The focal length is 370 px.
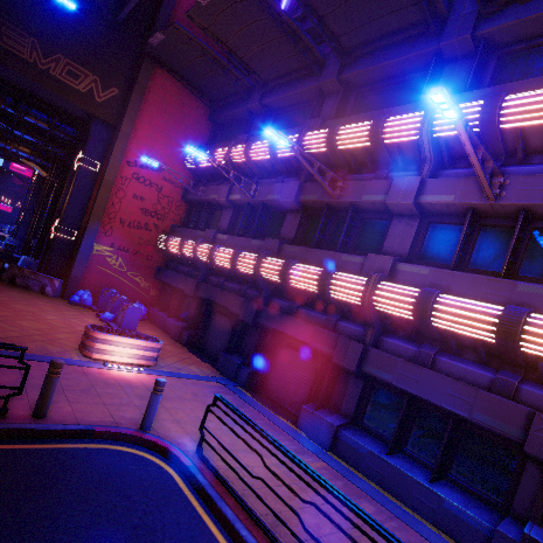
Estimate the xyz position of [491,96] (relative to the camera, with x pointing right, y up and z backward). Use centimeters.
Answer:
(502, 393, -854)

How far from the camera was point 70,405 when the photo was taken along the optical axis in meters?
7.71

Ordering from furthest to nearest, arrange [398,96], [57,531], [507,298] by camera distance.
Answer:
[398,96] > [507,298] > [57,531]

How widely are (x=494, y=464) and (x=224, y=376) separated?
9.20 m

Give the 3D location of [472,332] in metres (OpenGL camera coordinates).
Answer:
(4.17, -1.27, -7.33)

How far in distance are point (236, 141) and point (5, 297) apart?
11.5 meters

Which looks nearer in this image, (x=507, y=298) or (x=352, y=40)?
(x=507, y=298)

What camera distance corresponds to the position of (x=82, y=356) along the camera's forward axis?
436 inches

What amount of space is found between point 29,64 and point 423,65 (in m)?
17.4

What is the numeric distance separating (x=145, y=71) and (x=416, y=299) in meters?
18.1

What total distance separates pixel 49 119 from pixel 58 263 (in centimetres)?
845

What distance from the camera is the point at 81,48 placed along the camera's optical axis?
20.2 m

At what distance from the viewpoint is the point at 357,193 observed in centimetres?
1165

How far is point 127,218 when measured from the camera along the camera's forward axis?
2044 centimetres

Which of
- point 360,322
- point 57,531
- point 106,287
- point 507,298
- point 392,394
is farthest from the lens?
point 106,287

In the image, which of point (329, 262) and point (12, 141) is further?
point (12, 141)

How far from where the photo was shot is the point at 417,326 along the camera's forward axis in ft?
28.8

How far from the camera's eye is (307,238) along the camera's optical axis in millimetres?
13896

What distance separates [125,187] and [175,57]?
259 inches

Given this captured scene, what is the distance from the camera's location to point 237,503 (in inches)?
231

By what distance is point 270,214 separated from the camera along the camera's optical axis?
16.1 m

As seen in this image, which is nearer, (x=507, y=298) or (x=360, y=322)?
(x=507, y=298)

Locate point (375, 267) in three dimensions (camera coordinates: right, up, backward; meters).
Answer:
(2.87, 0.06, -10.07)
